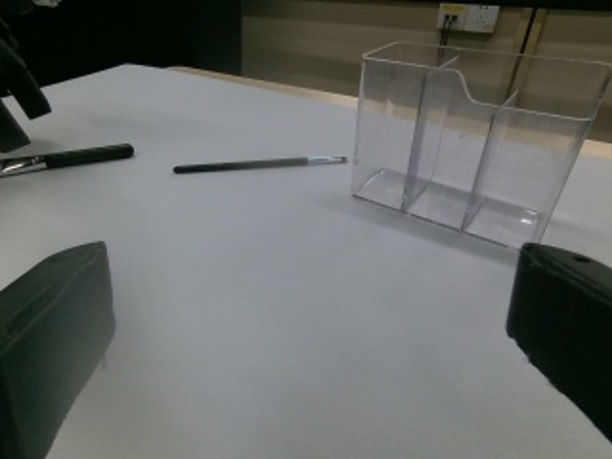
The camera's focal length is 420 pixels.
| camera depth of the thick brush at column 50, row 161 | 34.2 cm |
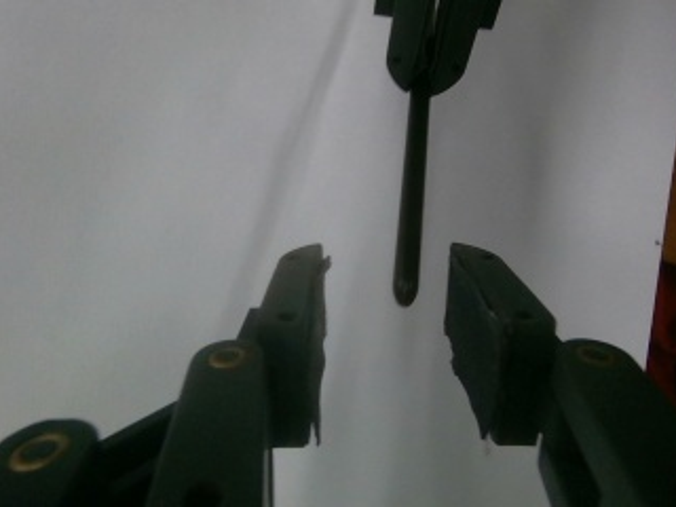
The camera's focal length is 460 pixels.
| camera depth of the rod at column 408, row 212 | 11.3 cm |
